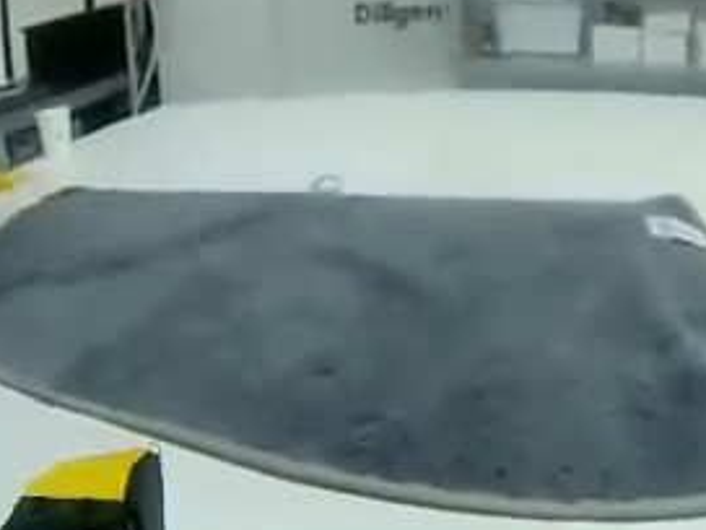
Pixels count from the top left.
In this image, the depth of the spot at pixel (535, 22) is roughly 2.13 m.
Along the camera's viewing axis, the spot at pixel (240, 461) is 0.24 m out.
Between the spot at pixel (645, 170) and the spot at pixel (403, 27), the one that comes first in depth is the spot at pixel (645, 170).
